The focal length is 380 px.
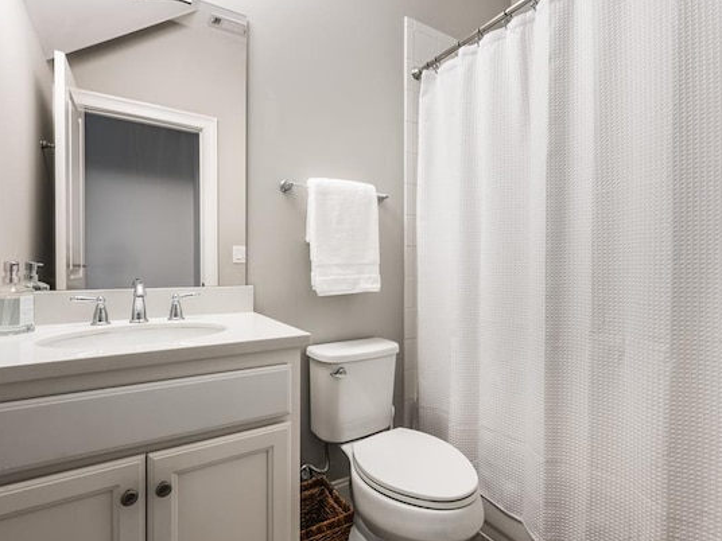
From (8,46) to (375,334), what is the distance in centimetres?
147

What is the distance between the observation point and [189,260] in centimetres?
133

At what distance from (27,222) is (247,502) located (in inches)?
38.0

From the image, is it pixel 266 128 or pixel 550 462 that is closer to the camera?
pixel 550 462

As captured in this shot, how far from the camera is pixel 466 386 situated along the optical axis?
1.44m

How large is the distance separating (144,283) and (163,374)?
1.77 feet

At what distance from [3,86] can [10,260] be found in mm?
454

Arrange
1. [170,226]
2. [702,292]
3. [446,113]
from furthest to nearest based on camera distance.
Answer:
[446,113]
[170,226]
[702,292]

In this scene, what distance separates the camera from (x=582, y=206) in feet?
3.49

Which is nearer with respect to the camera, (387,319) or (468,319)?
(468,319)

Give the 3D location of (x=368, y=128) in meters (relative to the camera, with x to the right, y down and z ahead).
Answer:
(0.04, -0.62, 1.65)

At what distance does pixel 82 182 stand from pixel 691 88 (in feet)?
5.46

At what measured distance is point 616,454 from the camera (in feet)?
3.27

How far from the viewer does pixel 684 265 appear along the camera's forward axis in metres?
0.87

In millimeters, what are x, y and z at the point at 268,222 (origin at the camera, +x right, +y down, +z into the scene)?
(-339, -178, 1438)

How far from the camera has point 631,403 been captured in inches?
37.8

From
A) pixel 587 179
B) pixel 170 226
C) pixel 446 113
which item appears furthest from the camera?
pixel 446 113

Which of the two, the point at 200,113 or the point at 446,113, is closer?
the point at 200,113

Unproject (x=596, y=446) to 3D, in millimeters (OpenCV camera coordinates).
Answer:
(670, 500, 1038)

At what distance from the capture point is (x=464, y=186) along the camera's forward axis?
4.77ft

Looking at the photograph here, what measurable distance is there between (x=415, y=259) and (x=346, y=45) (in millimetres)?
962

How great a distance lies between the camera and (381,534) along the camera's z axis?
42.1 inches

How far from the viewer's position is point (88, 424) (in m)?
0.76
